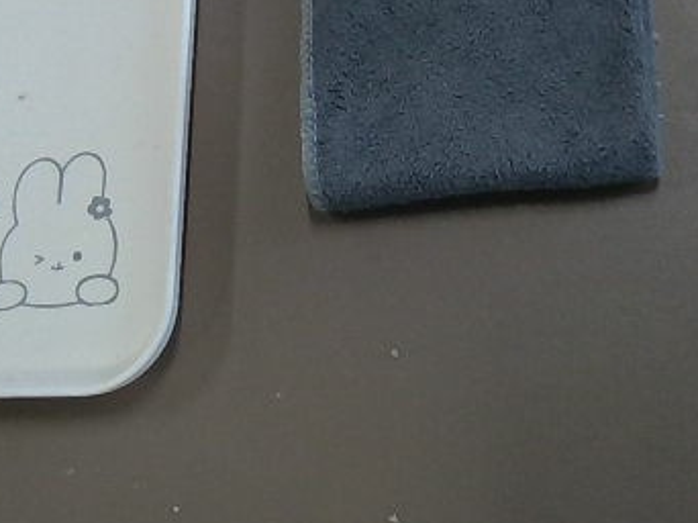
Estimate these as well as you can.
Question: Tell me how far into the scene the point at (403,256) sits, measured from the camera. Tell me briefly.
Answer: 33.3 cm or so.

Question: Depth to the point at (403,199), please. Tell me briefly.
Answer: Roughly 32.9 cm from the viewpoint.

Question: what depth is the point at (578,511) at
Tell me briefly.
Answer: It's about 29.5 cm away.

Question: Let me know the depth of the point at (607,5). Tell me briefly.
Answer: Maybe 32.2 cm.

